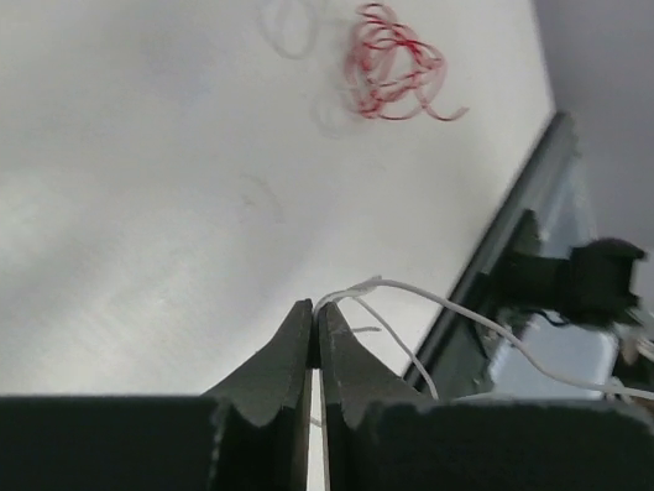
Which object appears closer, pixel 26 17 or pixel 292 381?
pixel 292 381

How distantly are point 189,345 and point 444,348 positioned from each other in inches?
11.74

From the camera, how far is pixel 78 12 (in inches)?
8.74

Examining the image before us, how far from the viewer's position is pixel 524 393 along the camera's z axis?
0.669 metres

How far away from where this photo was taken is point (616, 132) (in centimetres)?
71.4

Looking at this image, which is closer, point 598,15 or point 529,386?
point 598,15

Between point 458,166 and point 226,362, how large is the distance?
1.047 ft

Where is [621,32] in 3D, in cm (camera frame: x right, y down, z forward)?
(37.4, -27.0, 62.1)

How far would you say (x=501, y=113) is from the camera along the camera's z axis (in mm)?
567

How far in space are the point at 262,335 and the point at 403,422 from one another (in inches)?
11.48

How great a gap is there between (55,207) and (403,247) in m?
0.288

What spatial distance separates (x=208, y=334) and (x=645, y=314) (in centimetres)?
40.9

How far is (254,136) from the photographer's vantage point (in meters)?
0.302

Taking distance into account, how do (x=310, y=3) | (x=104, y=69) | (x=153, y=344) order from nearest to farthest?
(x=104, y=69) < (x=153, y=344) < (x=310, y=3)

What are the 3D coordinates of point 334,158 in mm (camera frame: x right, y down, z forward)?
(5, -63, 358)

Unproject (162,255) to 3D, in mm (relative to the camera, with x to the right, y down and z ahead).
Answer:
(-89, 5, 260)

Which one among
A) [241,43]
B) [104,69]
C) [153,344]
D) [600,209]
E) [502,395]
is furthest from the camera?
[600,209]

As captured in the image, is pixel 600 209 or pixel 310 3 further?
pixel 600 209

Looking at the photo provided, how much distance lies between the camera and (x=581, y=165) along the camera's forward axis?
30.66 inches

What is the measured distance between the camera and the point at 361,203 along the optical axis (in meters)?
0.385

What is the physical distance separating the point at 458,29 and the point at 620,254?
0.277 m

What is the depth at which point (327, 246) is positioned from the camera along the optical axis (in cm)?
35.8

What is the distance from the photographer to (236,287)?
0.979 ft
